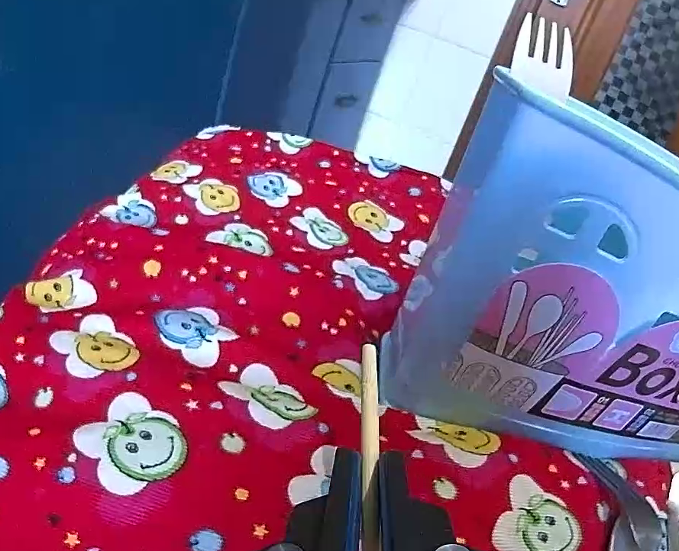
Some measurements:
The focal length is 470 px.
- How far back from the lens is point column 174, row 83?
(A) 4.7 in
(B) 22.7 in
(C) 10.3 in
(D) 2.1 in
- (B) 22.7 in
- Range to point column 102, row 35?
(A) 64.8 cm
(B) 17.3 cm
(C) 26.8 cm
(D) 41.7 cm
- (D) 41.7 cm
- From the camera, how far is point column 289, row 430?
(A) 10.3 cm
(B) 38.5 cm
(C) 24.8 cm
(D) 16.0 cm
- (D) 16.0 cm
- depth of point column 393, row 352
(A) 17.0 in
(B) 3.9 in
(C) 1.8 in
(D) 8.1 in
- (D) 8.1 in
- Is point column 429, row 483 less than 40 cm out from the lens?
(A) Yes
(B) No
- (A) Yes
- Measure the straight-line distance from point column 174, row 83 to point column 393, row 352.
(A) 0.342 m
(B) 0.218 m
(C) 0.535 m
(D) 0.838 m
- (C) 0.535 m
